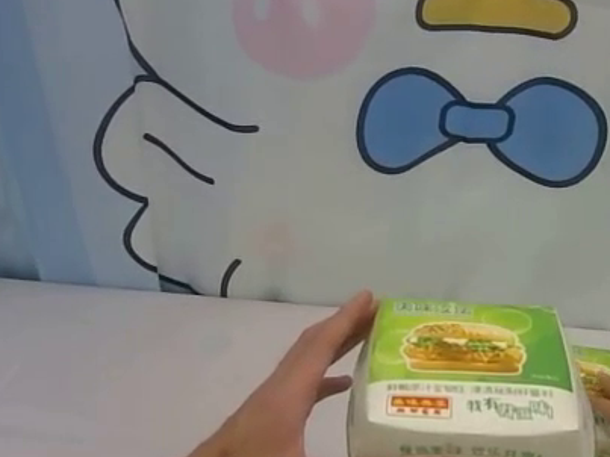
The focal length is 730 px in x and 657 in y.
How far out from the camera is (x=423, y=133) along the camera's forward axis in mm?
635

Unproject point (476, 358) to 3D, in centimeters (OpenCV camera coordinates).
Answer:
(8.9, 7.5, 37.9)

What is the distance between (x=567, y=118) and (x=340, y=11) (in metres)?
0.210

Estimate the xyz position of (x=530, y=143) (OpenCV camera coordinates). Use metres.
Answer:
(0.193, -0.080, 0.621)

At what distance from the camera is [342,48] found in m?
0.582

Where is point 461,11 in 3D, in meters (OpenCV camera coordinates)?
(0.127, -0.193, 0.587)

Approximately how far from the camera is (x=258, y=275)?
2.387ft

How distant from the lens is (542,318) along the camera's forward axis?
409 millimetres

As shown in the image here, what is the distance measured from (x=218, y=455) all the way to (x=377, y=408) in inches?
3.48

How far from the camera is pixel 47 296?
0.760 metres

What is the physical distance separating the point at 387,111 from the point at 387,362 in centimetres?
30.2

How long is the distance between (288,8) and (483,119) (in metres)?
0.197

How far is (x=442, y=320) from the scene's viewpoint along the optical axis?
0.408m

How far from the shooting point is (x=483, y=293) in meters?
0.708

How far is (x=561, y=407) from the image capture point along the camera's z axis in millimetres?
346

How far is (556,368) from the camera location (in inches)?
14.64
